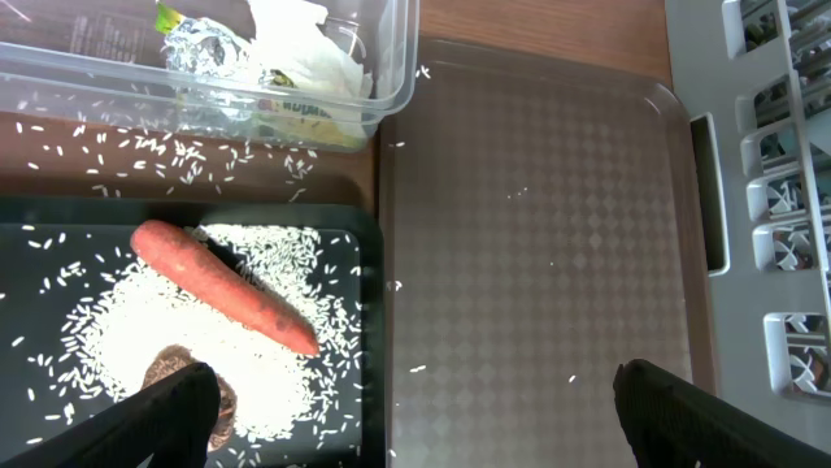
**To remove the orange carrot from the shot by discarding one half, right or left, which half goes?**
left

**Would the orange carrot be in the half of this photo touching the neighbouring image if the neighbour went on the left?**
yes

